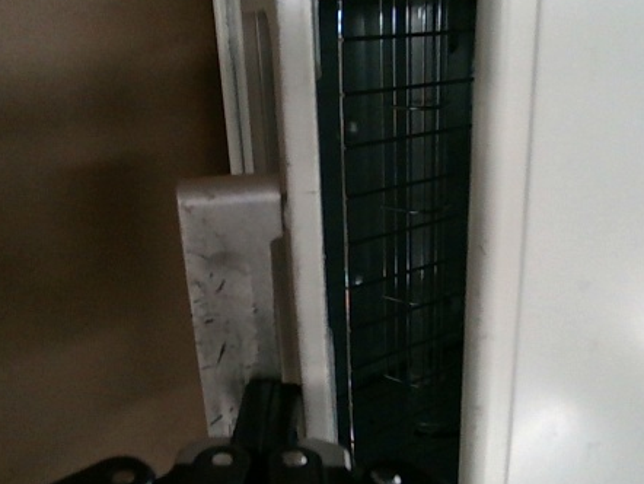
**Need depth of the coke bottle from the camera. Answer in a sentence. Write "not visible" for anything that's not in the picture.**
not visible

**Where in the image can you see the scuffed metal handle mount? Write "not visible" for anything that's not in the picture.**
(230, 299)

